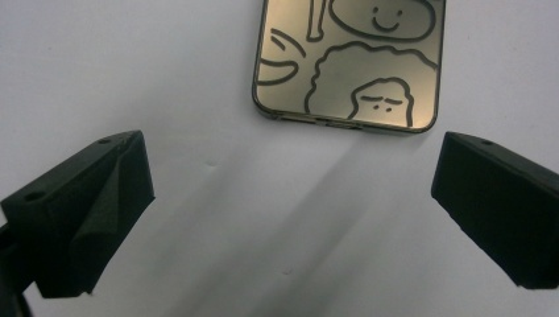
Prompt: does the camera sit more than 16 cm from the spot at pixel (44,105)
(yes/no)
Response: no

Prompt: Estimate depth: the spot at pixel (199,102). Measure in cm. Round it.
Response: Roughly 12 cm.

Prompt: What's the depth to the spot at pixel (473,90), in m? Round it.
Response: The spot at pixel (473,90) sits about 0.13 m away.

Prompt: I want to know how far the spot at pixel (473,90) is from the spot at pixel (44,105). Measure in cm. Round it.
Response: I get 19 cm.

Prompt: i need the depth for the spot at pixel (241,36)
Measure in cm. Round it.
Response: Roughly 13 cm from the viewpoint.

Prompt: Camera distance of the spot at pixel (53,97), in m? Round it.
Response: I'd estimate 0.12 m.

